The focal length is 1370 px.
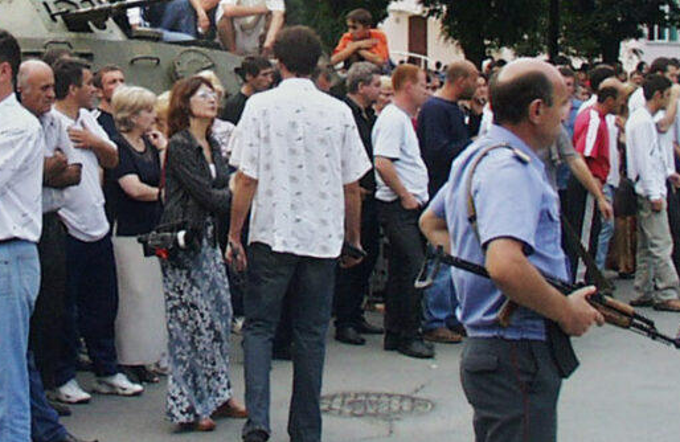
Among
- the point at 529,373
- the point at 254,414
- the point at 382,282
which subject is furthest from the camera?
the point at 382,282

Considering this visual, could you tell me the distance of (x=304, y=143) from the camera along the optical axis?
7.30 metres

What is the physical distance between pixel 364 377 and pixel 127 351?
1584 mm

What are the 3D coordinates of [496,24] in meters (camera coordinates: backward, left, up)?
(-35.91, -4.08, 5.12)

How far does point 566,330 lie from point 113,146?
4560 mm

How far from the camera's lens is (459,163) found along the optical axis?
4706mm

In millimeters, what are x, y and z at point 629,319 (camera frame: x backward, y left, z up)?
(-4662, -974, -333)

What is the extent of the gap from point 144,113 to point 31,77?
204cm

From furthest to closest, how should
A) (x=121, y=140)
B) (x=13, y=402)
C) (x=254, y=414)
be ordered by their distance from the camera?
(x=121, y=140) > (x=254, y=414) > (x=13, y=402)

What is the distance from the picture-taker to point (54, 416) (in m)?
7.27

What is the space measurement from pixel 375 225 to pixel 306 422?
3918 millimetres

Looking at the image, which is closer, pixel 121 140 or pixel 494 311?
pixel 494 311

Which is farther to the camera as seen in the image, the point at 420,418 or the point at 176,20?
the point at 176,20

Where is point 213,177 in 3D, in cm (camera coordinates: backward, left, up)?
(-782, 72, 25)

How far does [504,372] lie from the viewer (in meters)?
4.40

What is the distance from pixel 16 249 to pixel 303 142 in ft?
6.40

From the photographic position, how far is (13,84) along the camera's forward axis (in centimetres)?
607

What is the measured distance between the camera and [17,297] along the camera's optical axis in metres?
5.83

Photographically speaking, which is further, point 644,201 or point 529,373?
point 644,201

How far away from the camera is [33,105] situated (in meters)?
6.72

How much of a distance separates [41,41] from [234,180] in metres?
4.15

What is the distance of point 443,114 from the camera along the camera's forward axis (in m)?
10.5

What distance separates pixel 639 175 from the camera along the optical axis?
1198cm
